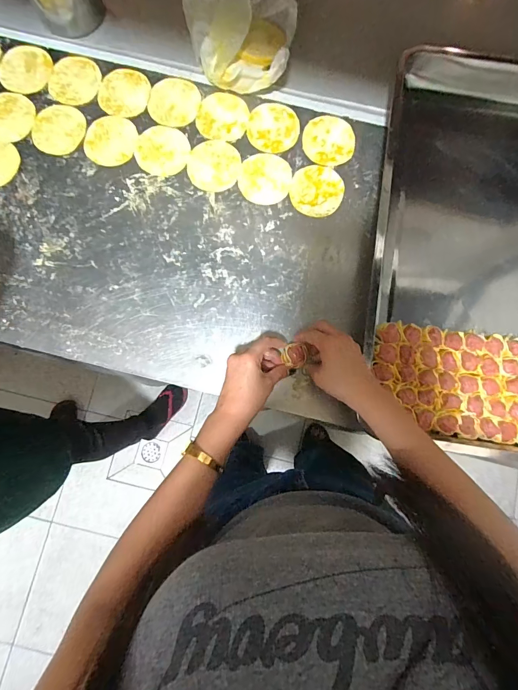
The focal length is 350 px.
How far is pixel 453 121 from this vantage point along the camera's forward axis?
1.868ft

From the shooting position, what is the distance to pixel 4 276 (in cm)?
52.1

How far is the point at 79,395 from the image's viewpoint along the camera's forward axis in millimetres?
1346

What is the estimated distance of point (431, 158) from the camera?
603mm

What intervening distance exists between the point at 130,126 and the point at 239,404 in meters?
0.479

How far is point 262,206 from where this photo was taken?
54.7cm

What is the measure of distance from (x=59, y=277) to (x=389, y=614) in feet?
1.828

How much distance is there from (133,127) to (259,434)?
1.006m

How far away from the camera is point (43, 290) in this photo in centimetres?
52.1

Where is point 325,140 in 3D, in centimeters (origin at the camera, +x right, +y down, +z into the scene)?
(10.6, -32.9, 56.3)

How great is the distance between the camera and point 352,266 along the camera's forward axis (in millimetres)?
542

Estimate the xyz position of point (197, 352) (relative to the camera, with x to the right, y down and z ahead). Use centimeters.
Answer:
(-8.9, 1.1, 51.3)

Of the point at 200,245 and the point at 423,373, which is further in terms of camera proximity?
the point at 200,245

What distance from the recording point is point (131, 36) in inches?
24.16

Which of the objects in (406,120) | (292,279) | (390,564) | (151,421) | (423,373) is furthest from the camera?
(151,421)

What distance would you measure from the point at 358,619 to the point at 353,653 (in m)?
0.014

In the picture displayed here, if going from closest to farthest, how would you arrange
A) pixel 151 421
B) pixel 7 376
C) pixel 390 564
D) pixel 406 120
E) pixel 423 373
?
pixel 390 564 → pixel 423 373 → pixel 406 120 → pixel 151 421 → pixel 7 376

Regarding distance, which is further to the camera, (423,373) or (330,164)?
(330,164)

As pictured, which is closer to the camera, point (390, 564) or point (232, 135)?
point (390, 564)

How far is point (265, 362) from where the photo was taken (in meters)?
0.493

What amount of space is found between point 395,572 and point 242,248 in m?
0.452

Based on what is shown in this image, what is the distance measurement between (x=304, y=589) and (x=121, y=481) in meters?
1.265

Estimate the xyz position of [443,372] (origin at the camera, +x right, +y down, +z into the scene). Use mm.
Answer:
(252, 37, 480)
